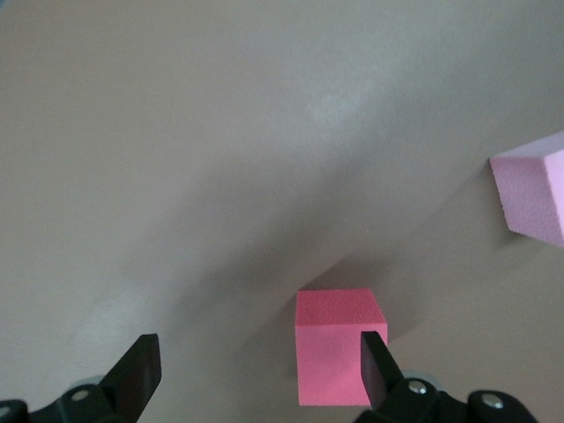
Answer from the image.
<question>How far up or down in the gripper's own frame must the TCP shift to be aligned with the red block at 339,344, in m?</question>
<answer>Down by 0.028 m.</answer>
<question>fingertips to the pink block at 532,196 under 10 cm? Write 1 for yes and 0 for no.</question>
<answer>0</answer>
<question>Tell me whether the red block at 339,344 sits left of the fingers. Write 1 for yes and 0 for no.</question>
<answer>0</answer>
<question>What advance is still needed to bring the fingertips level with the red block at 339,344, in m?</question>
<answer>0.046 m.</answer>
